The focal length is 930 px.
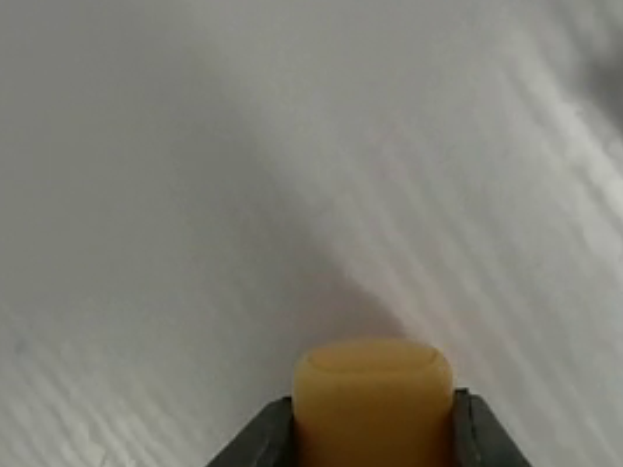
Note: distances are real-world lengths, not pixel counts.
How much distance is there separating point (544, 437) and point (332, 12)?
3.12 inches

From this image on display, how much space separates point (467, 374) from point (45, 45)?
0.279 ft

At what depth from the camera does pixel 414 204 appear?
150mm

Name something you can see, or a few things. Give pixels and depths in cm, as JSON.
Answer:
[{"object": "small yellow eraser", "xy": [374, 465], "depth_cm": 13.2}]

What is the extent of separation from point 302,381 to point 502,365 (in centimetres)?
4.0

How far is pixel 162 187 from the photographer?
0.151 metres

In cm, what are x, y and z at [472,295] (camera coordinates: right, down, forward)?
(2.7, 1.0, 15.2)

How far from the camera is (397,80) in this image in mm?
146

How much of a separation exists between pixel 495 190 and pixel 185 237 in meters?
0.051

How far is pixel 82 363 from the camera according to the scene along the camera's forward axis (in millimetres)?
156

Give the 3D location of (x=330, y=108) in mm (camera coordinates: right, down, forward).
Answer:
(3, -19, 148)

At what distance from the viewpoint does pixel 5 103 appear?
5.88 inches

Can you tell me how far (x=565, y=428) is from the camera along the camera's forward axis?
0.155 m

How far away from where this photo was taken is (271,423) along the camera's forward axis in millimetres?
127

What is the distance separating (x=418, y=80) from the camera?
0.480 ft
